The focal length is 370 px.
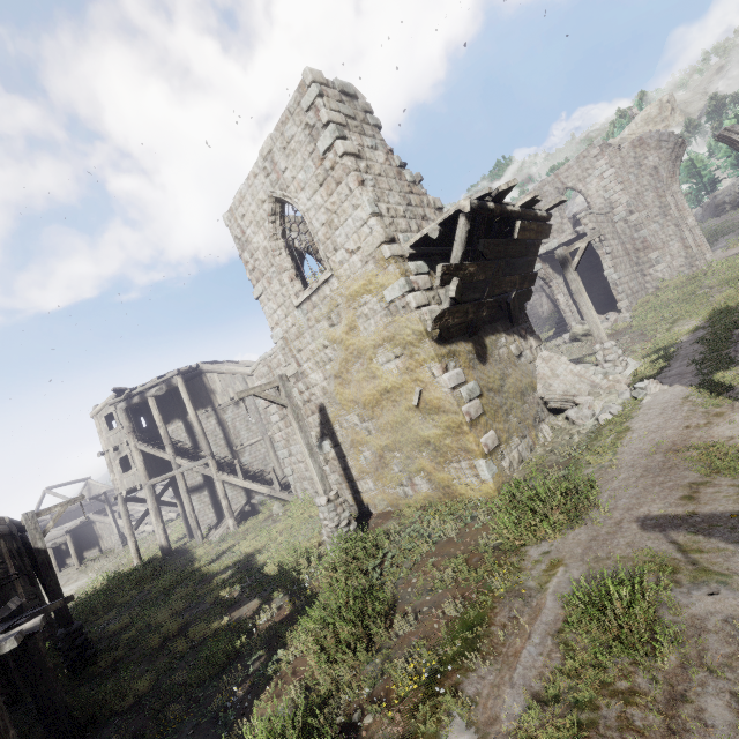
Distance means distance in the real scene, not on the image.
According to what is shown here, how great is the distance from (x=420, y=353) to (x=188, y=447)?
20334 mm

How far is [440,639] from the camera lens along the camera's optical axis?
523 centimetres

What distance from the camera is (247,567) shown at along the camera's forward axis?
13.2 m

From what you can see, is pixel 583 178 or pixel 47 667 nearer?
pixel 47 667

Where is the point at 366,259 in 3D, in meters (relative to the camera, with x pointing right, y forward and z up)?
(-0.07, 9.31, 2.78)

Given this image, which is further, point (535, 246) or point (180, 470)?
point (180, 470)

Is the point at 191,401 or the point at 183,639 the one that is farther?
the point at 191,401

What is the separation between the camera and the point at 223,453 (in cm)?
2375

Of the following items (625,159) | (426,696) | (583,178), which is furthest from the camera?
(583,178)

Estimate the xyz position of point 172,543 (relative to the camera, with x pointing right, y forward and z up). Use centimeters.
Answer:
(-1278, 2398, -1128)

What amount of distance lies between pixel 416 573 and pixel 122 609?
14512mm

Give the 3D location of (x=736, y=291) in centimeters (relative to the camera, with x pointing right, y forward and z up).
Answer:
(1468, 1480, 312)

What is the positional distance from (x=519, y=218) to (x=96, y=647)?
1802 cm

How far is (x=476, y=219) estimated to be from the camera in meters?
8.64

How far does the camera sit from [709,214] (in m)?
62.3

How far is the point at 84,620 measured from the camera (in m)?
15.2

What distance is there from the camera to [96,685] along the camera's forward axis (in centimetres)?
896

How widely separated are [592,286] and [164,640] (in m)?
30.9

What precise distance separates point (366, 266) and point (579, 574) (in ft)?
24.7

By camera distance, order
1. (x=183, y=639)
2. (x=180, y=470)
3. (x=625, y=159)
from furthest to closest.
(x=625, y=159), (x=180, y=470), (x=183, y=639)

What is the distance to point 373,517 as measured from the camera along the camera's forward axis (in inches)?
442

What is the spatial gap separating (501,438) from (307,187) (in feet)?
27.6

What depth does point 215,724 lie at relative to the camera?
237 inches
